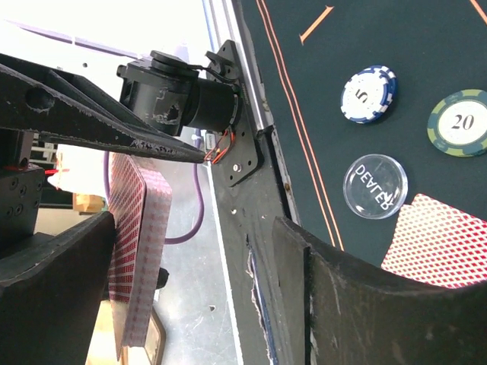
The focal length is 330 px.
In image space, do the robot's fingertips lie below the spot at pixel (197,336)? no
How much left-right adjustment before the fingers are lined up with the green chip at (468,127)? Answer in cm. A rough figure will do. right by 16 centimeters
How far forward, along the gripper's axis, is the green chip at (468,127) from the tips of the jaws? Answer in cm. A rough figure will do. roughly 7 centimeters
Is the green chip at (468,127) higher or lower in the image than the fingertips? higher
